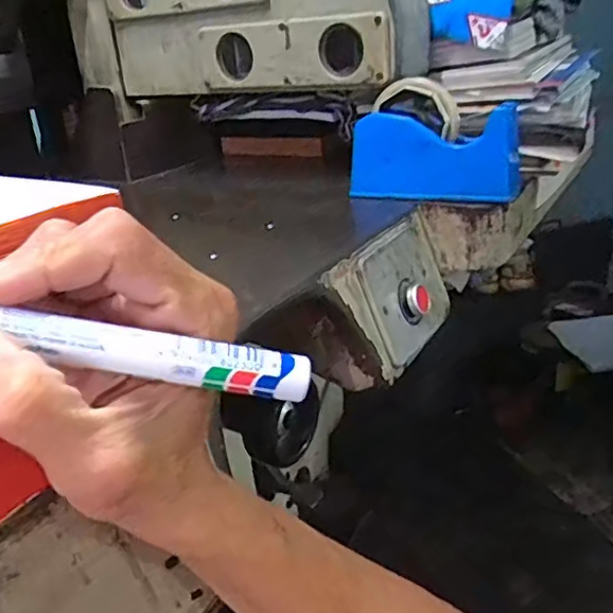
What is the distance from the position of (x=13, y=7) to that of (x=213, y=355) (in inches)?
29.20

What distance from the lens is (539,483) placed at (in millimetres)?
1538

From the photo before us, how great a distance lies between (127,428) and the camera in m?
0.186

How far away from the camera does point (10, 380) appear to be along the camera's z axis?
6.44 inches

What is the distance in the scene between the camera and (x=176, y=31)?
2.482 feet

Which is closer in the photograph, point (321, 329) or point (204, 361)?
point (204, 361)

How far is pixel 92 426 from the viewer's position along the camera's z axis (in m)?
0.174

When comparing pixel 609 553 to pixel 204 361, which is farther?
pixel 609 553

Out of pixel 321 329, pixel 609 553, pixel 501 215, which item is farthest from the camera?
pixel 609 553

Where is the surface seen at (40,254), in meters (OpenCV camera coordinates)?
(-0.077, -0.015, 0.182)

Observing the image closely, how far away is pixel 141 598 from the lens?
29.9 centimetres

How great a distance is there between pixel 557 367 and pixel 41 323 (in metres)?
1.854

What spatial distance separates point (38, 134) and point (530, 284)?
1376 mm

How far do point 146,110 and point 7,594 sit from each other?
0.687m

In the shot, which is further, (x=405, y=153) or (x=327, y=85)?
(x=327, y=85)

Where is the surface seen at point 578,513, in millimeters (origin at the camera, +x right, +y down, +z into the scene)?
(632, 482, 1454)

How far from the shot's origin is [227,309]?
21.1cm

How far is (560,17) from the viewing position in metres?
0.804

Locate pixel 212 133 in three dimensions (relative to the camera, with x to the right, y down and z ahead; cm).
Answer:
(-14.0, -25.9, 93.5)

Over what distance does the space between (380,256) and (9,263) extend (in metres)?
0.381

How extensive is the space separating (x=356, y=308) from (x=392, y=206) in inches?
6.45

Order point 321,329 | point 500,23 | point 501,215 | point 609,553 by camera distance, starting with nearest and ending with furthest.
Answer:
point 321,329 < point 501,215 < point 500,23 < point 609,553

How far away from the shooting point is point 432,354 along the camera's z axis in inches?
72.91
